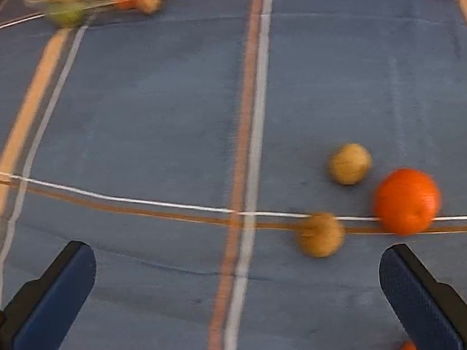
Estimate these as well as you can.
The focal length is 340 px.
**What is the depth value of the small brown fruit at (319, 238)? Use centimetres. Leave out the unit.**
18.1

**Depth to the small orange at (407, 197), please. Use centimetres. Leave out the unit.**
16.9

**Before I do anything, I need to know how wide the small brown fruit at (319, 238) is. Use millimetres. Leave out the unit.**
26

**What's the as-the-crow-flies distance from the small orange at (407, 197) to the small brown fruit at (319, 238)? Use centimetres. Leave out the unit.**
5.4

